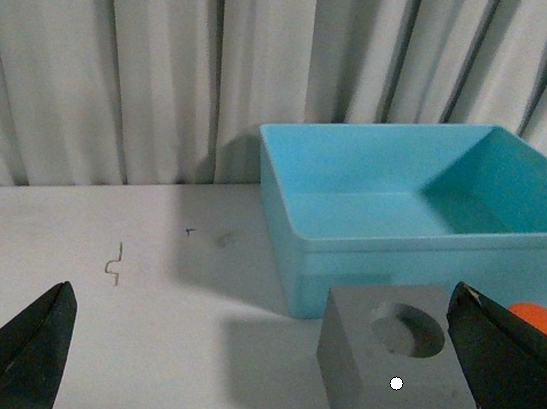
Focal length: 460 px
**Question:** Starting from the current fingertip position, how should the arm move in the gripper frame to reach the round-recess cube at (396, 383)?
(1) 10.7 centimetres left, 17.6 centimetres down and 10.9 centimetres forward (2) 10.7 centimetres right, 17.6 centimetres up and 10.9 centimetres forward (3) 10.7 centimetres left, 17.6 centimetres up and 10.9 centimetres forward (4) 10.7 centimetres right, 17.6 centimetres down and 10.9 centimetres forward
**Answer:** (4) 10.7 centimetres right, 17.6 centimetres down and 10.9 centimetres forward

